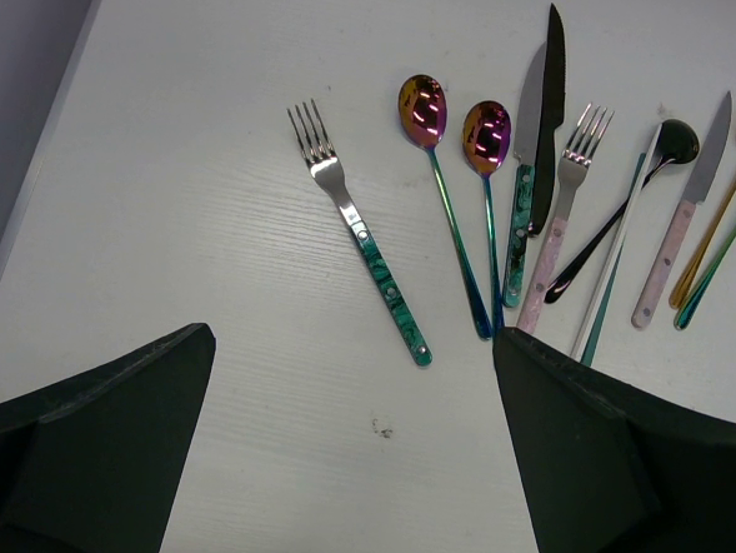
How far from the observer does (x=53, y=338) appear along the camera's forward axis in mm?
329

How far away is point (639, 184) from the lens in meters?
0.382

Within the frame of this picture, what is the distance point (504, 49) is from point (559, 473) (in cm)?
39.3

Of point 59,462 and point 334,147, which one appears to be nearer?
point 59,462

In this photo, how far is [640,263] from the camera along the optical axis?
1.246 feet

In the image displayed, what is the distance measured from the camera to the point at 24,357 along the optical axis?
0.325m

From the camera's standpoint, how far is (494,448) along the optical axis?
0.341m

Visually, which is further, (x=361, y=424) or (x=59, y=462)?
(x=361, y=424)

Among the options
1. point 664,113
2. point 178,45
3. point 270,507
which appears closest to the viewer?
point 270,507

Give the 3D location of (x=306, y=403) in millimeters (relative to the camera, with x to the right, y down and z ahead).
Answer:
(-42, 87, 335)

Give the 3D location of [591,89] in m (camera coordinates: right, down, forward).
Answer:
(0.188, -0.157, 0.408)

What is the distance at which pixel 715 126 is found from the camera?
412 millimetres

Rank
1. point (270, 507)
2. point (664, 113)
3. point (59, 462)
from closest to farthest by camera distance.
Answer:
point (59, 462)
point (270, 507)
point (664, 113)

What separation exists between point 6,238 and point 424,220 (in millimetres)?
300

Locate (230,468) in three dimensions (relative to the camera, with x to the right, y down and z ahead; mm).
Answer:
(-91, 128, 322)

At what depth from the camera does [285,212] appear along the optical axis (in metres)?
0.362

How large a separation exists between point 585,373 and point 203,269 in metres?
0.296

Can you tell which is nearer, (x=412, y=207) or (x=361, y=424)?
(x=361, y=424)

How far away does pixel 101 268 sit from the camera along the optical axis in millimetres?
342

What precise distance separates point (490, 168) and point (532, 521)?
11.77 inches

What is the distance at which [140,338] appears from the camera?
1.096 feet

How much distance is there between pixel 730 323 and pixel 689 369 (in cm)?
5.4

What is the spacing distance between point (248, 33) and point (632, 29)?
13.04 inches
